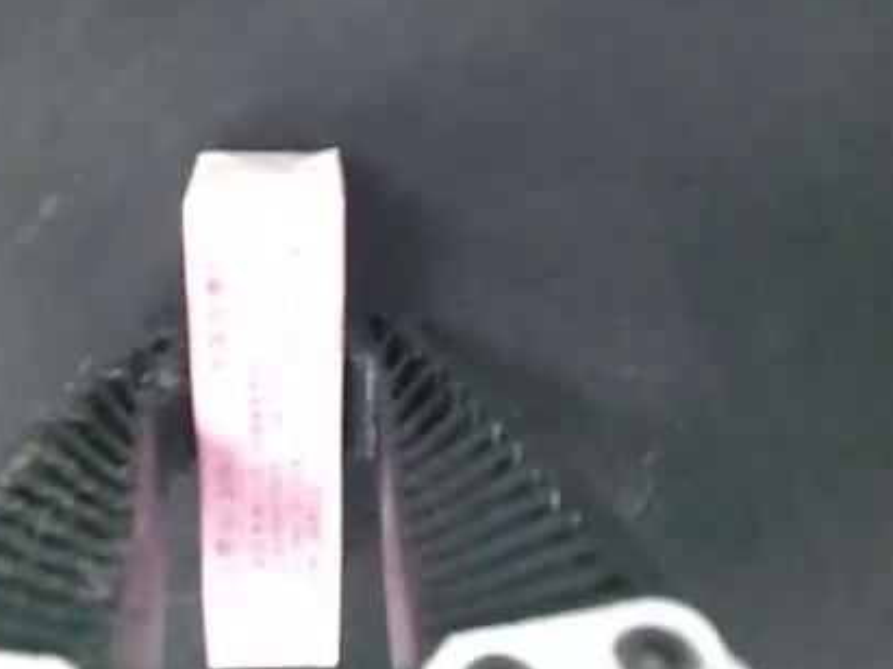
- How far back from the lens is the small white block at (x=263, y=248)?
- 10.4 centimeters.
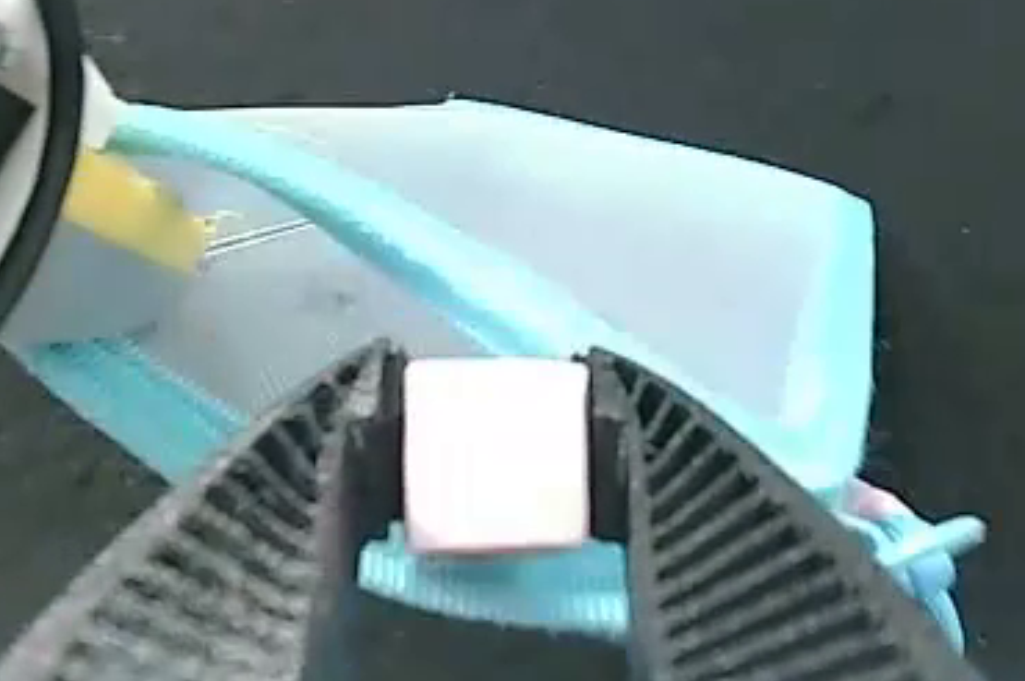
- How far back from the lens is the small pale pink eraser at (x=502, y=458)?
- 12.5 centimeters.
